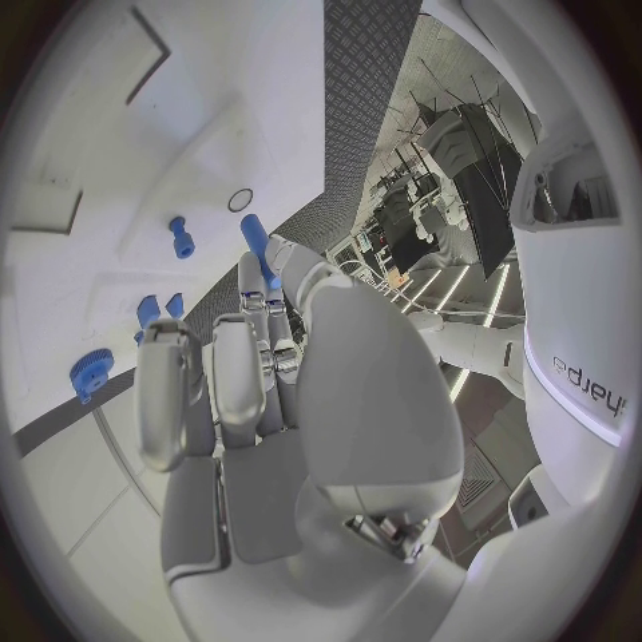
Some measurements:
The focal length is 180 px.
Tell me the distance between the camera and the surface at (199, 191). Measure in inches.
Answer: 3.6 in
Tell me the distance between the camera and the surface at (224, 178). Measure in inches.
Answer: 3.9 in
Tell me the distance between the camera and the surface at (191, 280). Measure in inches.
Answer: 6.9 in
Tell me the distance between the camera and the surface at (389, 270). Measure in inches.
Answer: 108.3 in
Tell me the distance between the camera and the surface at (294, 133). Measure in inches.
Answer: 4.2 in
